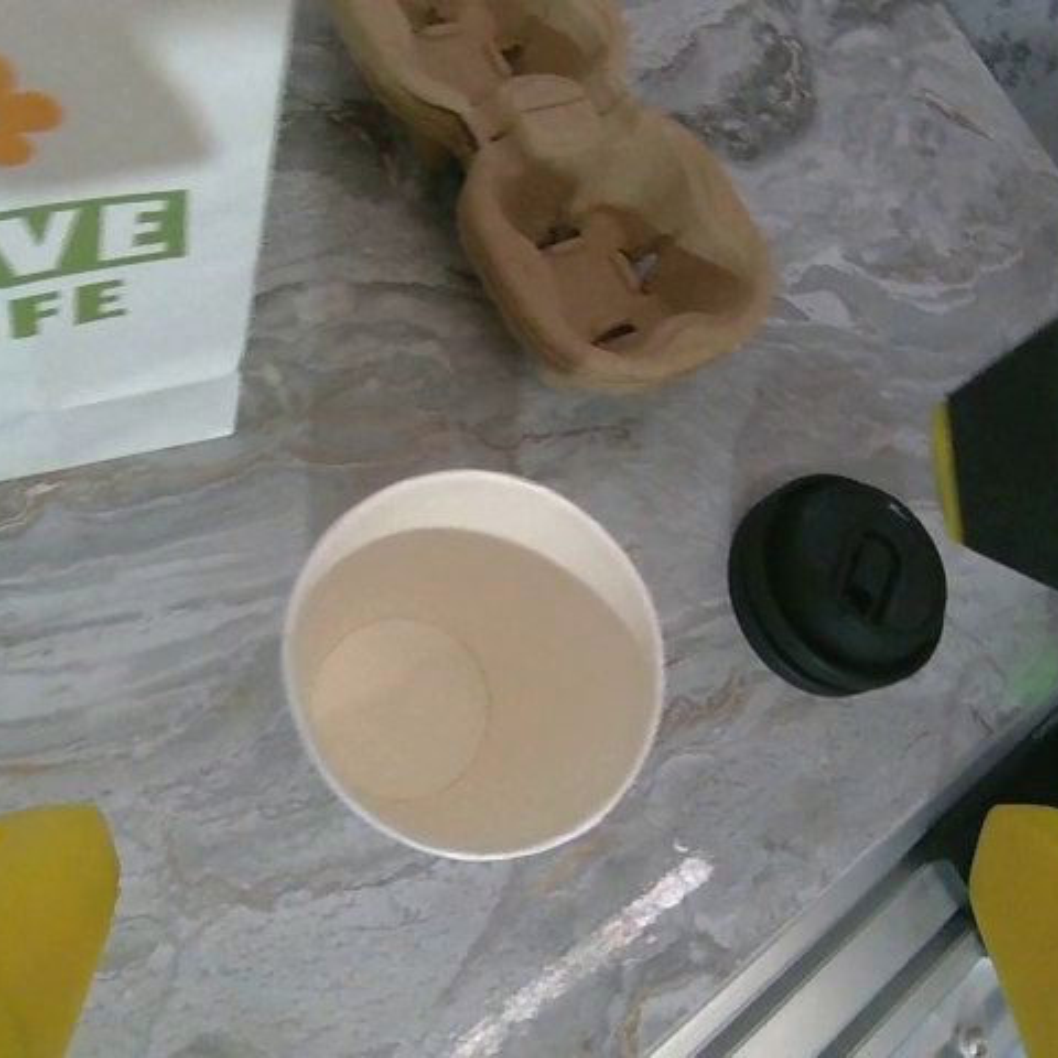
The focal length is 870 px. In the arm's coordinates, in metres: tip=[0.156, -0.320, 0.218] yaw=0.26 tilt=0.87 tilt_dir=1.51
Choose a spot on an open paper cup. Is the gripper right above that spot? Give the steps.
Open paper cup: pixel (472, 660)
Where the gripper would land: (324, 858)
Offset right in the picture: about 0.045 m
Offset up in the picture: about 0.066 m
Picture right, in the arm's axes = (cos(yaw), sin(yaw)) = (cos(0.26), sin(0.26)) = (0.966, 0.257)
Picture up, in the arm's axes = (-sin(yaw), cos(yaw)) = (-0.257, 0.966)
Move = offset right * picture right + offset up * picture up = 0.045 * (0.966, 0.257) + 0.066 * (-0.257, 0.966) = (0.027, 0.075) m
New position = tip + move = (0.156, -0.320) + (0.027, 0.075) = (0.183, -0.245) m
Distance to move = sqrt(0.027^2 + 0.075^2) = 0.080 m
Lined up (within 0.02 m)? 0.080 >= 0.02, so no
